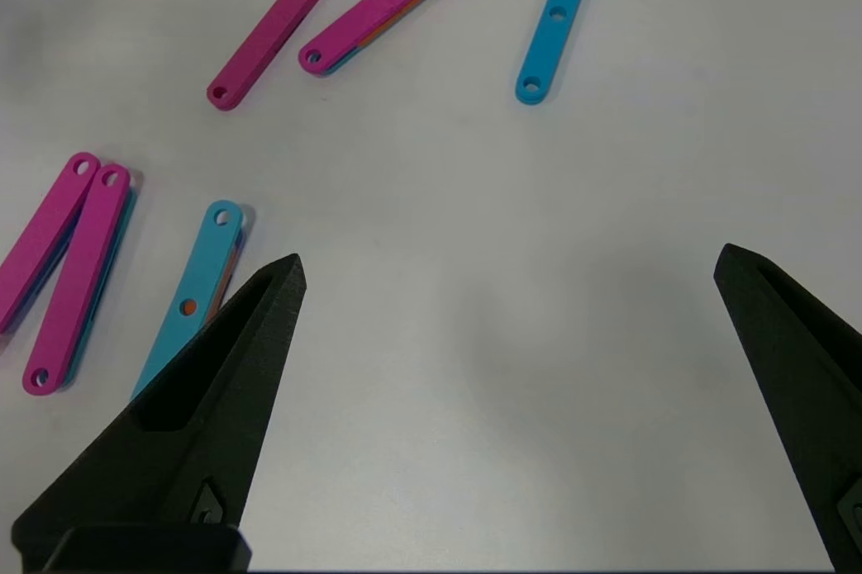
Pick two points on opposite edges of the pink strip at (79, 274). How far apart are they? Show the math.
Actual size: about 12.8 cm
Opposite edges: (38, 394), (118, 165)
Size in pixels = sqrt((118 - 38)^2 + (394 - 165)^2) = 243 px
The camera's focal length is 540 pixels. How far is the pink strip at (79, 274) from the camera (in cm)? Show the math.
Depth = focal length * actual size / size in pixels = 540 * 12.8 / 243 = 28.4 cm
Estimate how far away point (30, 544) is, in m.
0.063
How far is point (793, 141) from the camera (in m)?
0.284
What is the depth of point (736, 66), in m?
0.299
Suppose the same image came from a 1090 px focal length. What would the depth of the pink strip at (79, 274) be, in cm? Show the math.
Depth = focal length * actual size / size in pixels = 1090 * 12.8 / 243 = 57.4 cm
